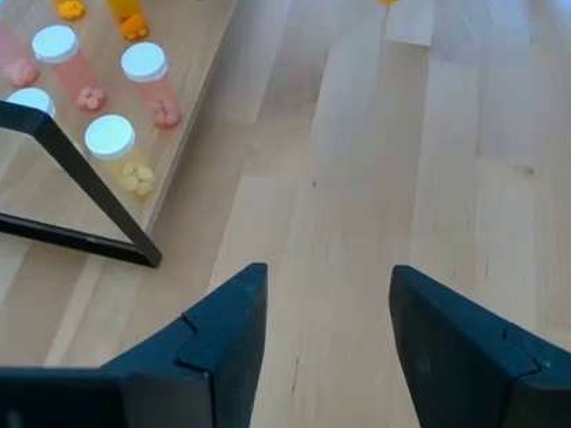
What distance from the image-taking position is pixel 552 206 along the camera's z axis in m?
0.360

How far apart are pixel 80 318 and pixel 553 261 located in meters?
0.356

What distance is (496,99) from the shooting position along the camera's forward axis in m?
0.406

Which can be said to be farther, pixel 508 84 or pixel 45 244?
pixel 508 84

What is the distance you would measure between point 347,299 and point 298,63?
0.229 m

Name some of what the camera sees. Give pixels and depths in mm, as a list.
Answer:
- shelf (199, 81): 350 mm

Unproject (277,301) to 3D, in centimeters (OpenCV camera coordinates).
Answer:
(-0.5, 6.3, 32.4)

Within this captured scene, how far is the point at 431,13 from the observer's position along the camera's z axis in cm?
45.4

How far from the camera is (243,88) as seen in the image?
16.04 inches

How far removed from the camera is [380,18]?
1.473 ft

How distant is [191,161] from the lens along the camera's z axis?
373mm

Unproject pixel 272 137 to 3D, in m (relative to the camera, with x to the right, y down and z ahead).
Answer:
(-0.011, -0.066, 0.385)

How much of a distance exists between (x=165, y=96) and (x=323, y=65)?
17.7 centimetres

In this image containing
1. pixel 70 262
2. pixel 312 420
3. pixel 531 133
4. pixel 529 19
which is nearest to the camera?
pixel 312 420

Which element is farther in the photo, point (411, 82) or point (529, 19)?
point (529, 19)

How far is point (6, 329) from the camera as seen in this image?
0.313m

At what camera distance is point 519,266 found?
0.337 m

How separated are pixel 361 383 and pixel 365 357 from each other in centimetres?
1.7
